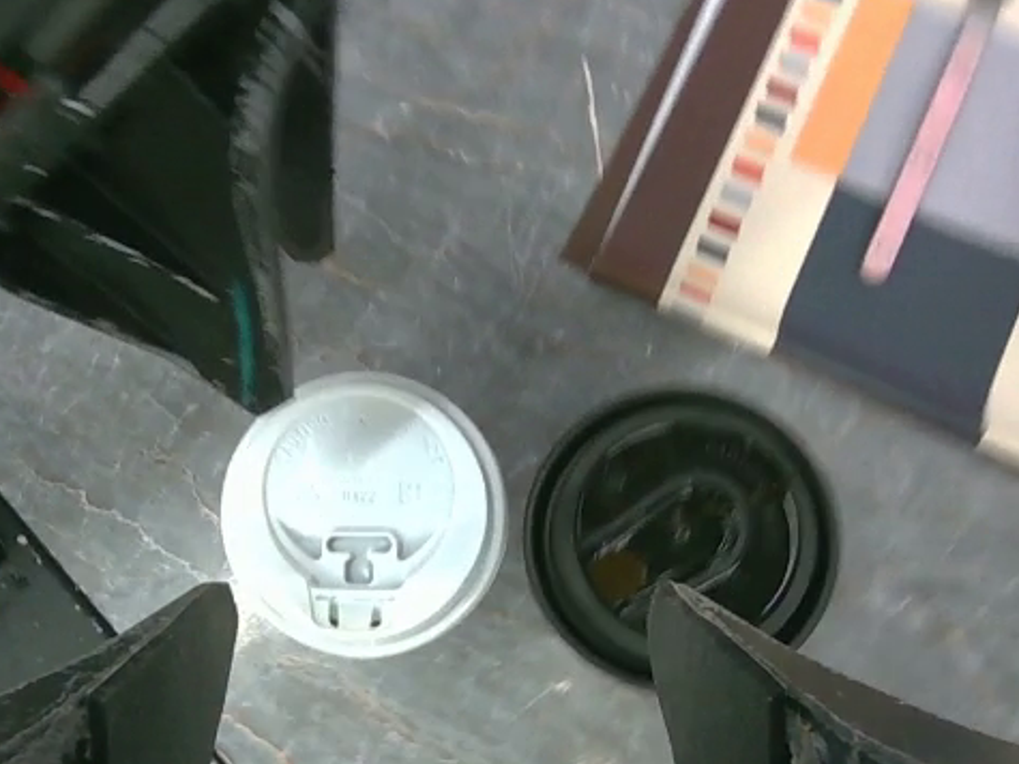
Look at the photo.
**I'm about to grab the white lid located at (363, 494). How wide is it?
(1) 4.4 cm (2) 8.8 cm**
2

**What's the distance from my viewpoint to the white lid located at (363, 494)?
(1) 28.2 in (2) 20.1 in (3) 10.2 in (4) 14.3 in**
3

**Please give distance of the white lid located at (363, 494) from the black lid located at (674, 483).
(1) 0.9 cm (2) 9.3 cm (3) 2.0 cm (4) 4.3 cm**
2

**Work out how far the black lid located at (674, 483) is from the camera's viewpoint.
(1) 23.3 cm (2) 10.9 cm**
1

